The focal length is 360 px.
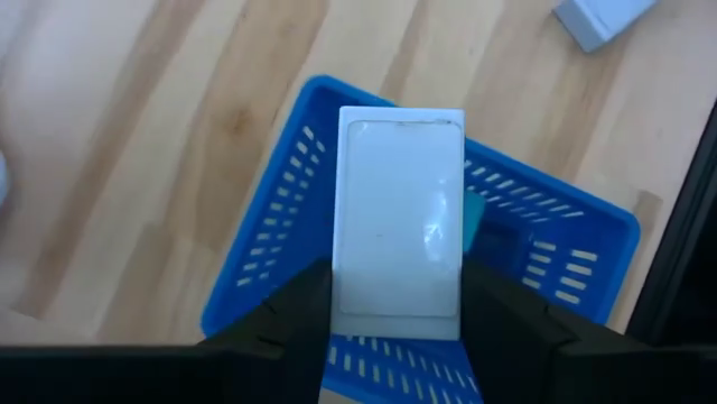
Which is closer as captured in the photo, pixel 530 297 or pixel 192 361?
pixel 192 361

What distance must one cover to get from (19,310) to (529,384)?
0.241 m

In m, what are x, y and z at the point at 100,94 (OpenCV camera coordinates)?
(-0.140, -0.059, 0.193)

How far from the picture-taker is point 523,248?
205 mm

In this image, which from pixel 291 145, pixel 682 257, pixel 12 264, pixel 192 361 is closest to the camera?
pixel 192 361

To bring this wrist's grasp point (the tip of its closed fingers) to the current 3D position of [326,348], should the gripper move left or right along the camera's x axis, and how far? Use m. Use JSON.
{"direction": "left", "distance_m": 0.019}

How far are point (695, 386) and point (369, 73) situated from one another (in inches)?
7.70

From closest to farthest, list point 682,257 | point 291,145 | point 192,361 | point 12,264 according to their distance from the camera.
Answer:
1. point 192,361
2. point 291,145
3. point 12,264
4. point 682,257

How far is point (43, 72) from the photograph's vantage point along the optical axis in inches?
7.49

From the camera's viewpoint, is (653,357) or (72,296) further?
(72,296)

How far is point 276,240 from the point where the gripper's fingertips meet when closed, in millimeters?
84

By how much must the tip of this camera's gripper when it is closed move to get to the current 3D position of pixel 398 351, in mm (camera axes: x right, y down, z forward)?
(9, 56, 76)

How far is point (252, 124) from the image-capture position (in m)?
0.199

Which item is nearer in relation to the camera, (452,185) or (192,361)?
(192,361)

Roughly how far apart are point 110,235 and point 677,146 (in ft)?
1.091

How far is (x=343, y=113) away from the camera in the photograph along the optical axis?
0.099 metres

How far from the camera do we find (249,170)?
19.9 cm

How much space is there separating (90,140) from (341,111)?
0.167 metres

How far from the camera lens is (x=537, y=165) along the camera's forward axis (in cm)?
21.2

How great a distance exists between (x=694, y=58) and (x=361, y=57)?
0.681 ft

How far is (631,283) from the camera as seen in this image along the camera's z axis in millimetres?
215

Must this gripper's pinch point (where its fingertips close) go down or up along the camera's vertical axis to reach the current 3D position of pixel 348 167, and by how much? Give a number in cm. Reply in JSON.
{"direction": "up", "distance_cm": 2.9}

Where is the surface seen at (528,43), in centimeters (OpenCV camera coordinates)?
(9.9, -9.7, 21.5)

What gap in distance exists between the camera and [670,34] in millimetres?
223

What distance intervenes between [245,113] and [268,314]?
0.156 metres

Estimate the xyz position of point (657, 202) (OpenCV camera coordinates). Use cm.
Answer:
(18.0, -0.2, 21.8)

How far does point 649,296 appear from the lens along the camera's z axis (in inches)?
8.48
